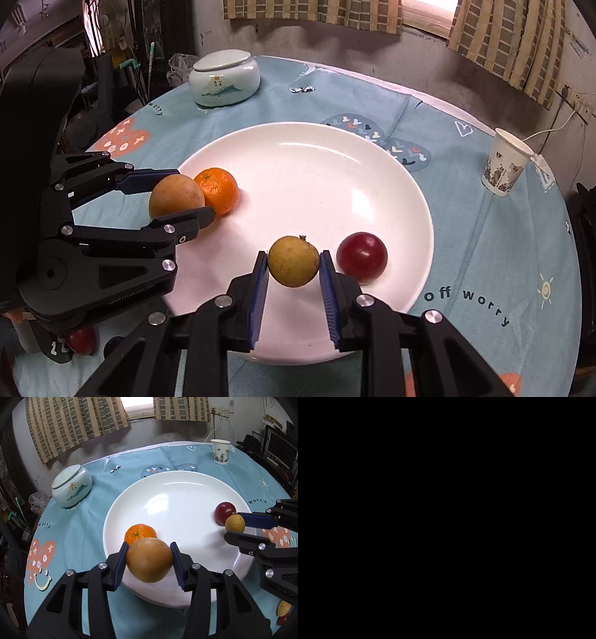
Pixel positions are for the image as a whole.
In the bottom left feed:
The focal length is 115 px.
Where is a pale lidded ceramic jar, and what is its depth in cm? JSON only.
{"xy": [72, 486], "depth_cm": 23.6}
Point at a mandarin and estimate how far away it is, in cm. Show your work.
Location: (140, 534)
Opposite edges: (124, 537), (153, 528)
Apparent size = sqrt((153 - 124)**2 + (537 - 528)**2) = 30 px
Real size ~ 4.0 cm
Distance = focal length * real size / apparent size = 115 * 4.0 / 30 = 15.3 cm
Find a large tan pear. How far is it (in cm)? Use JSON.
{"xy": [149, 562], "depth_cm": 8.9}
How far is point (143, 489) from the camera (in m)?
0.233
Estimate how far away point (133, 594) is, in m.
0.127
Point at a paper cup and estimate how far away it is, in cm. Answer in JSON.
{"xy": [221, 451], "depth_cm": 27.3}
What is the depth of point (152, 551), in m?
0.094
